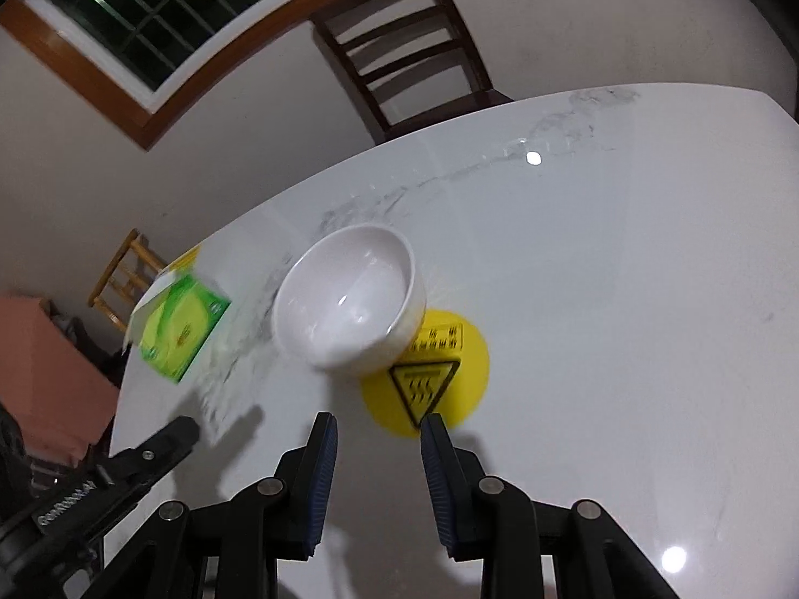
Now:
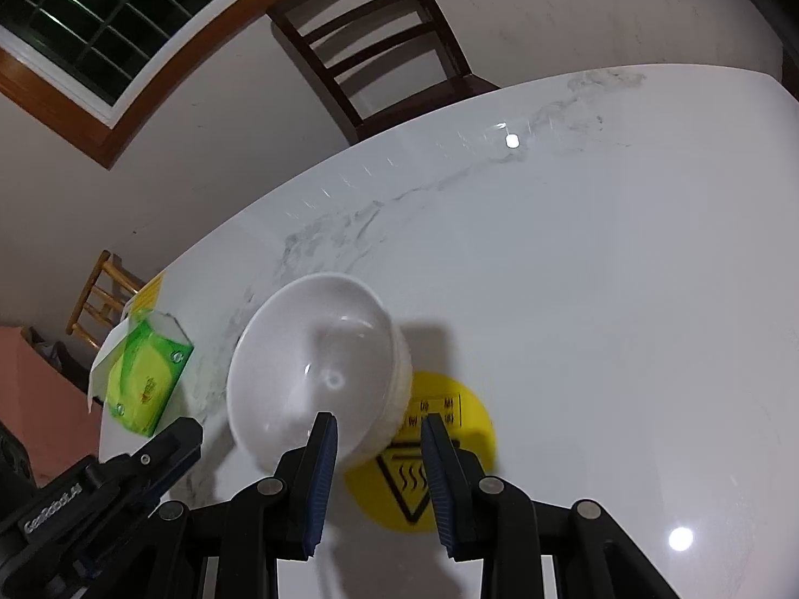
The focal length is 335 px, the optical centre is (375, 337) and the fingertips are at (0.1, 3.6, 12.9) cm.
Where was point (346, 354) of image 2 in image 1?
[373, 293]
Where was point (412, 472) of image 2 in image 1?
[420, 387]
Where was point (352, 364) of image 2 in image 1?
[377, 300]
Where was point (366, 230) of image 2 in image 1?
[393, 208]
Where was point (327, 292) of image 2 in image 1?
[364, 240]
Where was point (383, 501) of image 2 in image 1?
[394, 409]
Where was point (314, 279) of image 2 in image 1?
[355, 228]
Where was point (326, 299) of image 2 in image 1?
[363, 246]
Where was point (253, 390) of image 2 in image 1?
[298, 312]
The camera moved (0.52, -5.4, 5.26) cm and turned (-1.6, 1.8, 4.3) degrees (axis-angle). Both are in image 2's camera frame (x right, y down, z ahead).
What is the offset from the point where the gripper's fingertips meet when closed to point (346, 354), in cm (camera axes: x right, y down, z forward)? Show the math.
Match in image 1: (373, 293)
Lens distortion: small
With the camera's turn undone = (373, 293) rotated by (1.6, -1.8, -4.3) degrees = (359, 284)
Shift in y = 284 − 354 = -70 px
Pixels from centre = 284 − 337 = -53 px
Depth = (focal length × move down − pixels from centre × move ahead) ÷ shift = (335 × (-5.4) − (-53) × 5.26) ÷ (-70) = (-1809 − (-278.78)) ÷ (-70) = -1530.22 ÷ (-70) = 21.9 cm
Right of the camera = (x − centre x) × depth ÷ focal length = (346 − 375) × 21.9 ÷ 335 = -1.9 cm
Down from the camera = (y − centre y) × depth ÷ focal length = (354 − 337) × 21.9 ÷ 335 = 1.1 cm
Offset = (right, down, depth) − fingertips = (-1.9, 1.1, 21.9) − (0.1, 3.6, 12.9) = (-2.0, -2.5, 9.0) cm
Between the fingers? no
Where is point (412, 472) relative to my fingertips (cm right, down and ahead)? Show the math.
Match in image 1: (420, 387)
Lens distortion: too large to triangulate
Estimated depth ≈ 18.6 cm
Right of the camera ≈ 2.2 cm
Down from the camera ≈ 8.0 cm
Offset = (right, down, depth) − fingertips = (2.2, 8.0, 18.6) − (0.1, 3.6, 12.9) = (2.1, 4.4, 5.7) cm
Between the fingers? no
